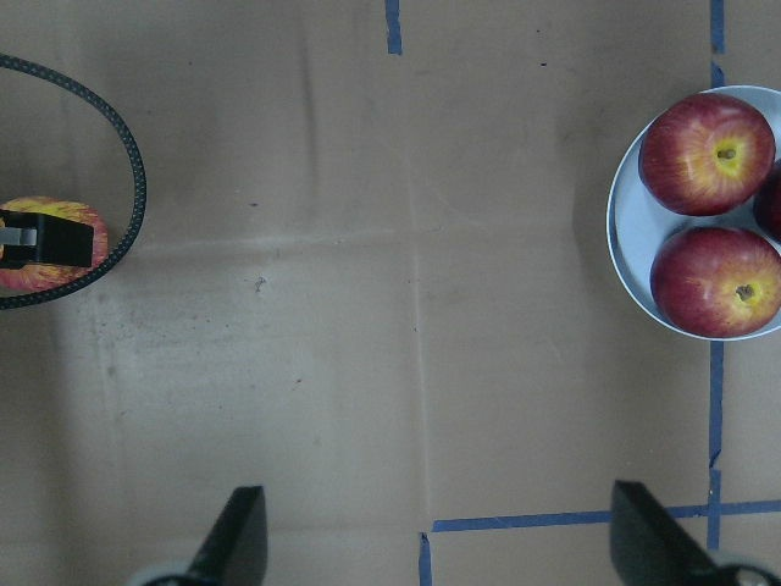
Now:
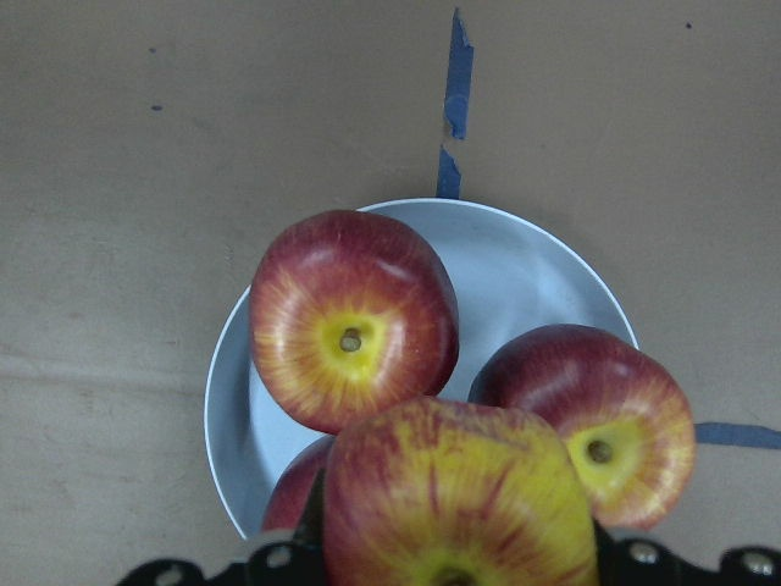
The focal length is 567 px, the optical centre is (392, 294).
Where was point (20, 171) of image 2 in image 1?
[468, 114]
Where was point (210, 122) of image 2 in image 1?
[577, 67]
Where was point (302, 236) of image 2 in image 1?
[694, 105]
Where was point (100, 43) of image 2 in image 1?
[509, 31]
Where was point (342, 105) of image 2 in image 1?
[651, 45]
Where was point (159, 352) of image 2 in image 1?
[558, 208]
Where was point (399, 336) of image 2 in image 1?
[753, 147]
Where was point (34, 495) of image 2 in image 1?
[490, 308]
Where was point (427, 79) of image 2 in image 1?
[699, 22]
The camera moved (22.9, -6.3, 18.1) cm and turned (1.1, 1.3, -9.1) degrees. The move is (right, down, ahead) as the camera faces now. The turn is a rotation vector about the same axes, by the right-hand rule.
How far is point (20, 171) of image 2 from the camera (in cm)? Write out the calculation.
Match in image 1: (468, 114)
Lens distortion: small
Corrected for the turn = (468, 114) rotated by (-1.1, -1.3, 9.1) degrees = (481, 140)
Shift in x = 481 − 20 = 461 px
Pixels from centre = 481 − 392 = 89 px
Depth = (focal length × move right − pixels from centre × move ahead) ÷ shift = (567 × 22.9 − 89 × 18.1) ÷ 461 = (12984.3 − 1610.9) ÷ 461 = 11373.4 ÷ 461 = 24.7 cm
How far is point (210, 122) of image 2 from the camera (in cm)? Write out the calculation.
Match in image 1: (577, 67)
Lens distortion: small
Corrected for the turn = (577, 67) rotated by (-1.1, -1.3, 9.1) degrees = (594, 112)
Shift in x = 594 − 210 = 384 px
Pixels from centre = 594 − 392 = 202 px
Depth = (focal length × move right − pixels from centre × move ahead) ÷ shift = (567 × 22.9 − 202 × 18.1) ÷ 384 = (12984.3 − 3656.2) ÷ 384 = 9328.1 ÷ 384 = 24.3 cm
